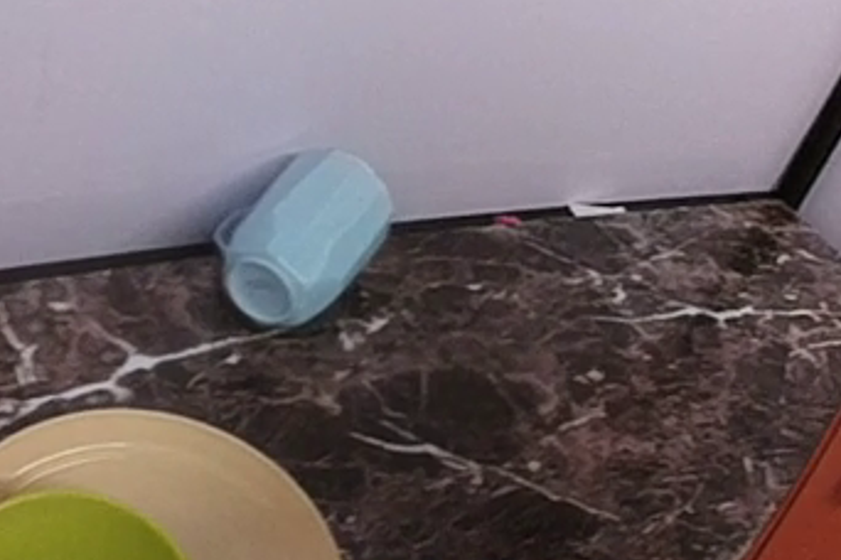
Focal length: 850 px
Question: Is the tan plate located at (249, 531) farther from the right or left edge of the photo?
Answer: Right

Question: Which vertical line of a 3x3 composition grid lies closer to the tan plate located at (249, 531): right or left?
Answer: Left

